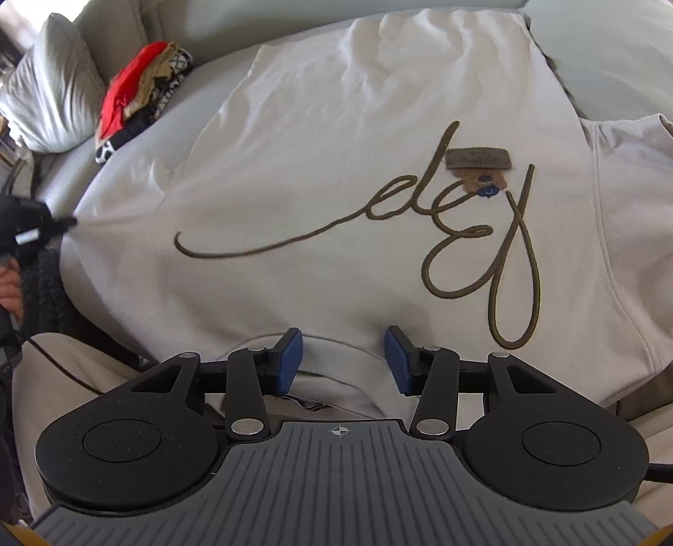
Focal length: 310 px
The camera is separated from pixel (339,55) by 0.390 m.
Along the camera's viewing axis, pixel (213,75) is 0.534 m out.
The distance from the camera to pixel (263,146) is 0.330 m.
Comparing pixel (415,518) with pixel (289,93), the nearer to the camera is pixel (415,518).
